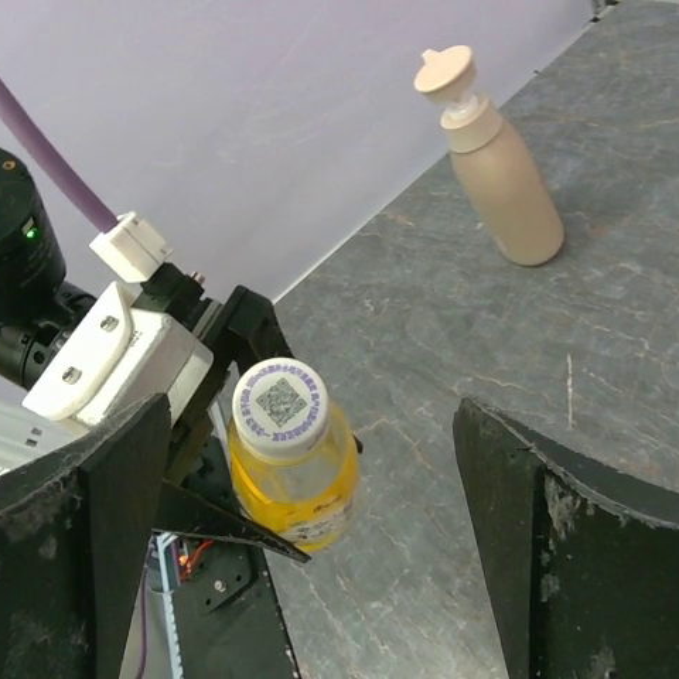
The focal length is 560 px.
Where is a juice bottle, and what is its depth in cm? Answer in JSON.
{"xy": [294, 456], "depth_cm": 16.9}
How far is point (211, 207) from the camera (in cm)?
72.9
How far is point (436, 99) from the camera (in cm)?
42.5
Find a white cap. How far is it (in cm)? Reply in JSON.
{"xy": [282, 403], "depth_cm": 16.7}
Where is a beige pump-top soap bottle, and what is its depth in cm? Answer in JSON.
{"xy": [498, 176], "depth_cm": 45.7}
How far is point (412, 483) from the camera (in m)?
0.481
